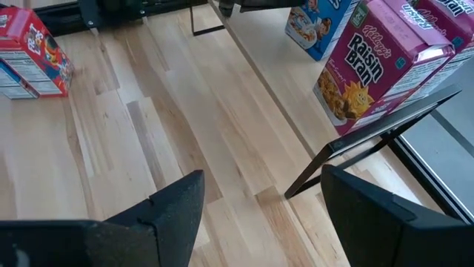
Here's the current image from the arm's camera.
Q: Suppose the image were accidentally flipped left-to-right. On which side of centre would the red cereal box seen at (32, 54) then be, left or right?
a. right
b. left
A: a. right
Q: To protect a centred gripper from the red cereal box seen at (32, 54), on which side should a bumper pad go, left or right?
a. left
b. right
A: a. left
